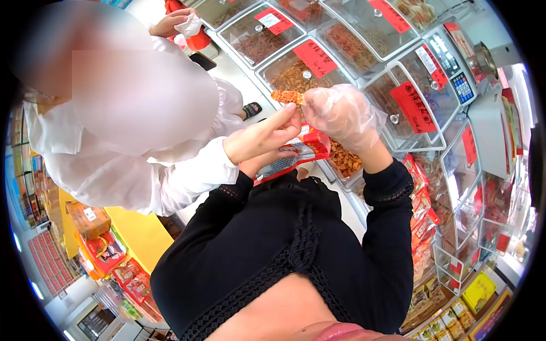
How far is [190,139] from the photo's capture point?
0.38 meters

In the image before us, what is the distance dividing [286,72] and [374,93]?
0.40 meters

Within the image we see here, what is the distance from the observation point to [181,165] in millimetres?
276

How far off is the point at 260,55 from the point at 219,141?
66.2cm

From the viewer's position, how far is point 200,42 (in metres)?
0.82

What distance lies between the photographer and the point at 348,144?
0.826 ft

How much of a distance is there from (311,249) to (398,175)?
20.0 cm

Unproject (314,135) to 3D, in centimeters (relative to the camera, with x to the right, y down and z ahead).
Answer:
(9.0, -7.1, 38.4)

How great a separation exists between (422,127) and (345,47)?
0.42m

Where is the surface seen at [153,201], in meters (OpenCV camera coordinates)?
(-0.216, 0.061, 0.254)

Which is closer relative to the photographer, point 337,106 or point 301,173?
point 337,106

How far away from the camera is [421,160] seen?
1.891 ft

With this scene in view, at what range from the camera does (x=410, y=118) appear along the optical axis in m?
0.40

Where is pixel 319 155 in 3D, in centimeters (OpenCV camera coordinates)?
(11.1, -2.9, 42.2)

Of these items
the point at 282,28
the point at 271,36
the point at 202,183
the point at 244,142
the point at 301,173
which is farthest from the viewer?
the point at 301,173

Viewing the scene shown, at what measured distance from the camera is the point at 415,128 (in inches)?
15.77

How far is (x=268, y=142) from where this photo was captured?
0.789 feet

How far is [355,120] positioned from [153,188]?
335 mm

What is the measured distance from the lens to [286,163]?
0.47 m

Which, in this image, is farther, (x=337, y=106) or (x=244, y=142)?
(x=244, y=142)

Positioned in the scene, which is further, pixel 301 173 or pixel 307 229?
pixel 301 173

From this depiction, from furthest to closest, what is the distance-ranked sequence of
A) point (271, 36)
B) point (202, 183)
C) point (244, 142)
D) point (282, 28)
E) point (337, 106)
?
1. point (271, 36)
2. point (282, 28)
3. point (202, 183)
4. point (244, 142)
5. point (337, 106)

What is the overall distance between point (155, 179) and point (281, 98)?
0.25 m
